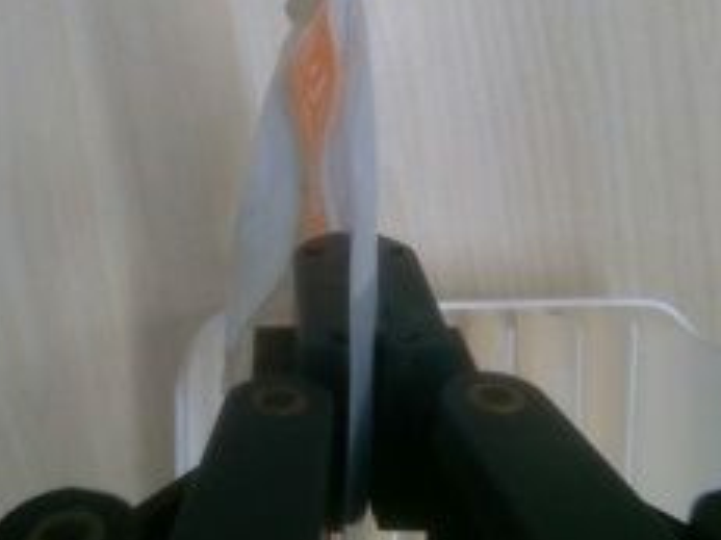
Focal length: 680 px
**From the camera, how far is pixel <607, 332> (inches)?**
About 13.4 in from the camera.

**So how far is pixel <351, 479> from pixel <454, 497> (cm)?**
I get 1.5 cm.

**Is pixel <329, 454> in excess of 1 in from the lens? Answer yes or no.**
yes

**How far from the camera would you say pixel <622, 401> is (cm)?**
Estimated at 34.7 cm.

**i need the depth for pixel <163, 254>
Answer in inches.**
It's roughly 13.0 in from the lens.

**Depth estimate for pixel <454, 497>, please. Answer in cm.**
It's roughly 6.9 cm from the lens.

